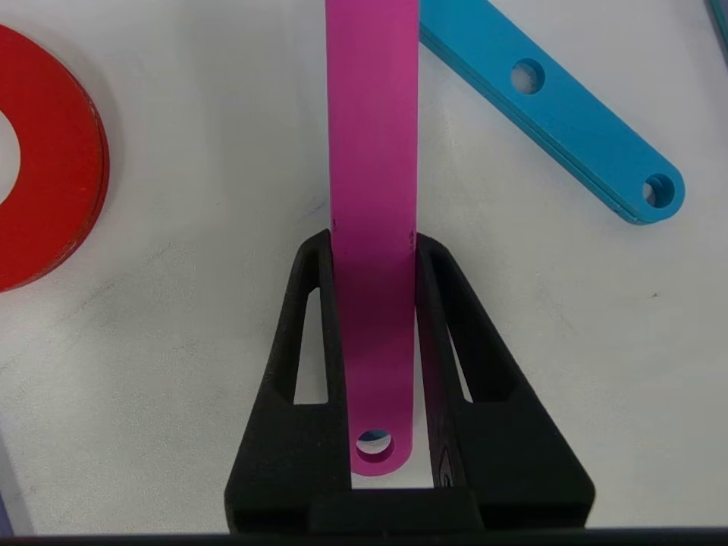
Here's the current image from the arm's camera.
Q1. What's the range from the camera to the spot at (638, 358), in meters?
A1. 0.151 meters

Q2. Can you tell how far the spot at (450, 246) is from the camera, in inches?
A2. 5.5 inches

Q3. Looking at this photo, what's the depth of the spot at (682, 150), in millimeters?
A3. 154 millimeters

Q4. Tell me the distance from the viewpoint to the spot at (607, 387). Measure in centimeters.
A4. 15.0 centimeters

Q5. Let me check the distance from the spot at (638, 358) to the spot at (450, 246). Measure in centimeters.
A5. 6.8 centimeters

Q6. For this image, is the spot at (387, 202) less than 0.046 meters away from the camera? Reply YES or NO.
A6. NO

